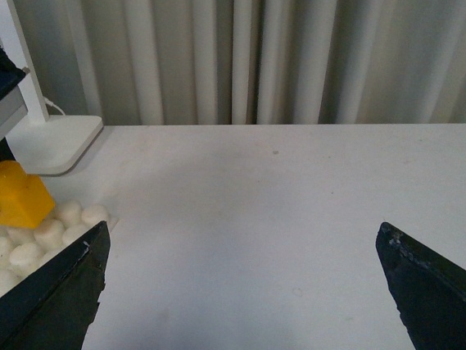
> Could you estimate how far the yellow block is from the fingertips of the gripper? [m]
That's about 0.227 m.
